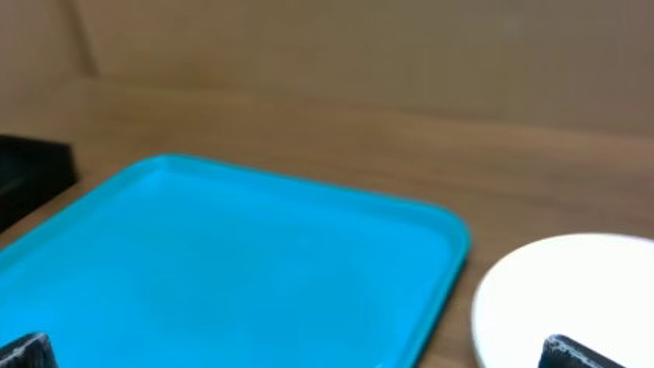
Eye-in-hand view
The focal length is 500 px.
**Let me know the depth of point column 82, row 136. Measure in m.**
0.76 m

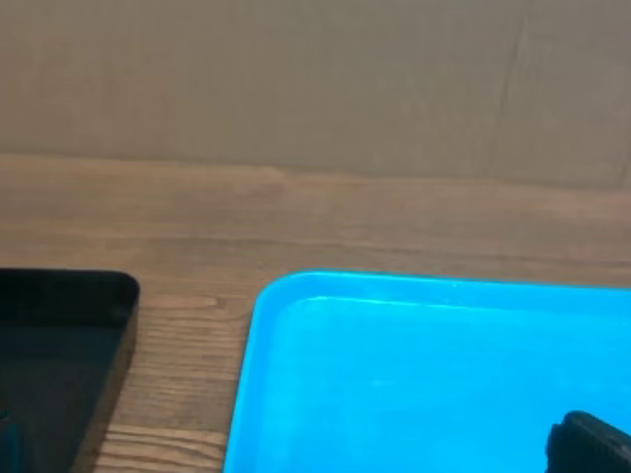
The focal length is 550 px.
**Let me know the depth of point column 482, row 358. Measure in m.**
0.35 m

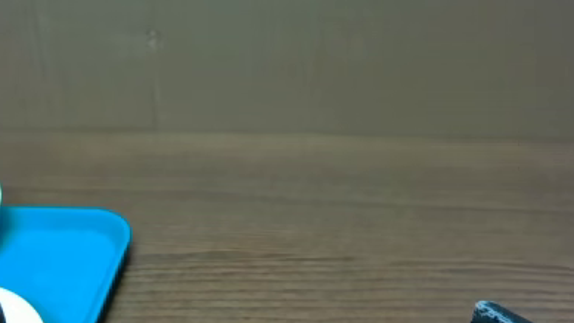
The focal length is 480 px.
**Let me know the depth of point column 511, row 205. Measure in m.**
0.50 m

